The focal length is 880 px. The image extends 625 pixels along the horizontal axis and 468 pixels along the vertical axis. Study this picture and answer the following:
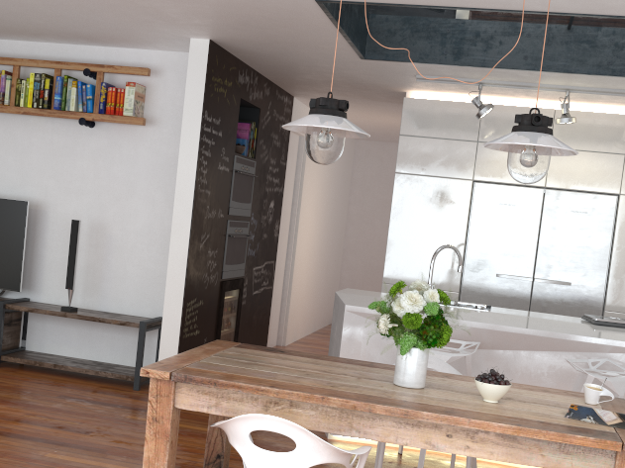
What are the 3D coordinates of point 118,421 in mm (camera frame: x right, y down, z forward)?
(-1197, 1160, 5348)

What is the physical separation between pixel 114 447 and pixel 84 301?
2212 mm

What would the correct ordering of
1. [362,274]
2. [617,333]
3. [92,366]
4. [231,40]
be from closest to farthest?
[617,333] → [231,40] → [92,366] → [362,274]

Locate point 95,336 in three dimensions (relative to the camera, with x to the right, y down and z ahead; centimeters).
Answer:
(-169, 80, 677)

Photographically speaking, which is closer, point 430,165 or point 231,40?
point 231,40

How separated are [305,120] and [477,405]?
1.32 meters

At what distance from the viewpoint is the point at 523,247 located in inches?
278

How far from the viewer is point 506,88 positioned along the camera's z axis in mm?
6687

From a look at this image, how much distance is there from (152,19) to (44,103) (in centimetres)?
155

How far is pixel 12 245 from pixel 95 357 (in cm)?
107

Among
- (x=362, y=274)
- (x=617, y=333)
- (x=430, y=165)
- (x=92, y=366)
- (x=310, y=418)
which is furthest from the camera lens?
(x=362, y=274)

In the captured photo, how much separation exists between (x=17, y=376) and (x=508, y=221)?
3962 millimetres

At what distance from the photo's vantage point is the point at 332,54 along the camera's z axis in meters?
6.10

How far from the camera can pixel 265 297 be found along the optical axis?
8217mm

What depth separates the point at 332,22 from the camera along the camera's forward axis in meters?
5.07

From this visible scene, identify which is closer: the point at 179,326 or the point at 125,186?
the point at 179,326

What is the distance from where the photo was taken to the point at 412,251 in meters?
7.23

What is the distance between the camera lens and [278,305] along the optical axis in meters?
9.15

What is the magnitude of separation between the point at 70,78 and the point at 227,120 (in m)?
1.24

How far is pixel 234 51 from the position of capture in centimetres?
639

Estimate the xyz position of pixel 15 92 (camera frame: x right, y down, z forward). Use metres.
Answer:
(-2.28, -1.08, 6.76)

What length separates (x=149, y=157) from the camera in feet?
21.9

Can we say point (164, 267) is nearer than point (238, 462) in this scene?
No
